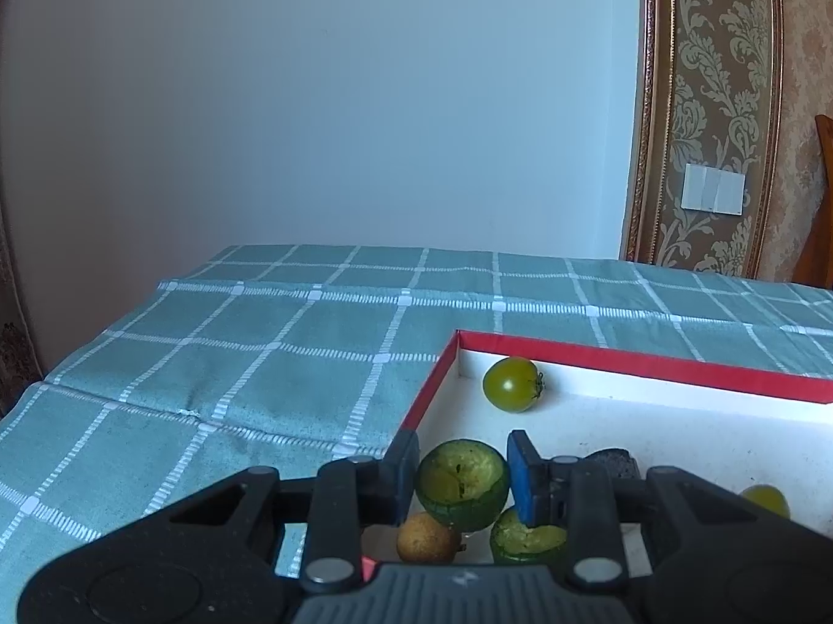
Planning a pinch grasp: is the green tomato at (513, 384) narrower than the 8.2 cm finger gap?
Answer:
Yes
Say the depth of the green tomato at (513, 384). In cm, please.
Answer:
27.0 cm
